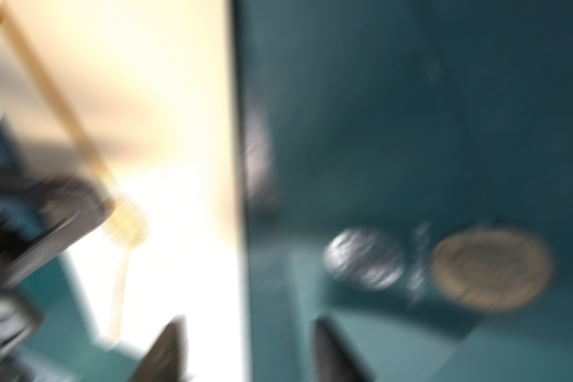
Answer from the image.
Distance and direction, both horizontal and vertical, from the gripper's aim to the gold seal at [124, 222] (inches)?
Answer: left 2.1, then up 0.4
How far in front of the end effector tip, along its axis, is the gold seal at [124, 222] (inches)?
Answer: 1.7
